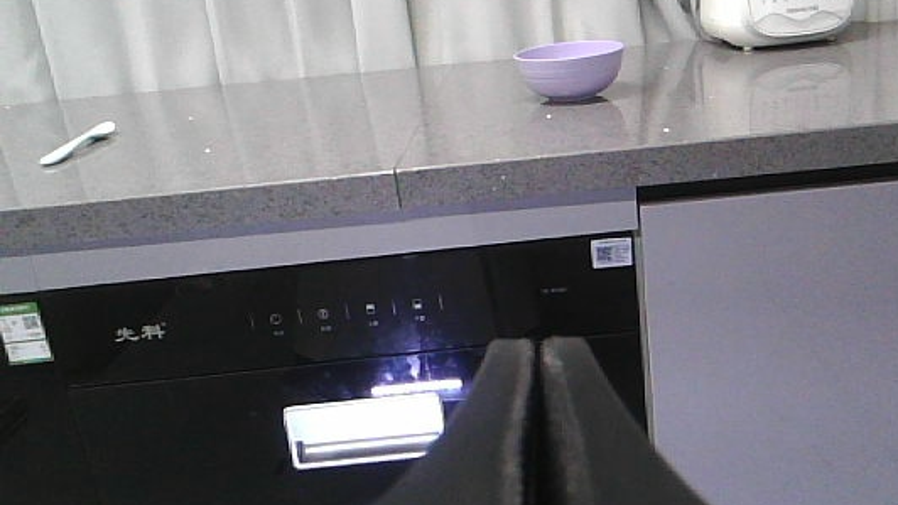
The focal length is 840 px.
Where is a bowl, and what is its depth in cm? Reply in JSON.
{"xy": [571, 70], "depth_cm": 96.9}
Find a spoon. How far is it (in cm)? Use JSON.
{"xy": [103, 129], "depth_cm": 108.2}
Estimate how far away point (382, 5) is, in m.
1.381
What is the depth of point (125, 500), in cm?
92.0
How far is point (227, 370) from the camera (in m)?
0.874
